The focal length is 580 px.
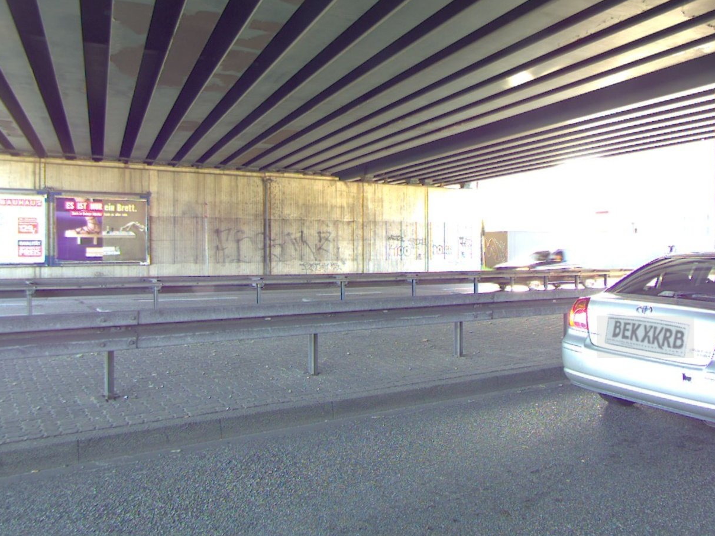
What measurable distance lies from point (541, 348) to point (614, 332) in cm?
268

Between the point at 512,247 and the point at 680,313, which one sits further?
the point at 512,247

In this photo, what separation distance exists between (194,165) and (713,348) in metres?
24.2

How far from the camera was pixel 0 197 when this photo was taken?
70.3 feet

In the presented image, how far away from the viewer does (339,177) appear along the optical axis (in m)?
29.5

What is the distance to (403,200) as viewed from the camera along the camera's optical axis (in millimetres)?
31741

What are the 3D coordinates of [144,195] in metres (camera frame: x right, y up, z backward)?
(-9.09, 2.96, -24.26)

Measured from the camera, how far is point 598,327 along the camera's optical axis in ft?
15.8

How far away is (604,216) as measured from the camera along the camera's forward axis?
240 feet

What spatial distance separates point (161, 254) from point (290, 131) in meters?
8.01

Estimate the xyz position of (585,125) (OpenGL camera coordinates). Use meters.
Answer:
(7.68, 4.64, -19.81)

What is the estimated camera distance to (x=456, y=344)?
7032 millimetres

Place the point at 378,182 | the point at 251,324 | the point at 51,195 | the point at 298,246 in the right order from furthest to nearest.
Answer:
1. the point at 378,182
2. the point at 298,246
3. the point at 51,195
4. the point at 251,324

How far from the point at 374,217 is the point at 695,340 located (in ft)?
88.0

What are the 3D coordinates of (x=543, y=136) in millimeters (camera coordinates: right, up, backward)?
(6777, 4632, -21461)

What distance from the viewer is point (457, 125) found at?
19.0 m

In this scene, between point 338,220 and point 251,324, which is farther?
point 338,220

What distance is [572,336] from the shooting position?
16.5ft

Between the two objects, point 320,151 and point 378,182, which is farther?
point 378,182

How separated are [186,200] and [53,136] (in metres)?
5.76

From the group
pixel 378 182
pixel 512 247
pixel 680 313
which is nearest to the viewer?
pixel 680 313

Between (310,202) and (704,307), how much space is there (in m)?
25.1

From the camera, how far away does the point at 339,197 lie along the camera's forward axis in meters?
29.6
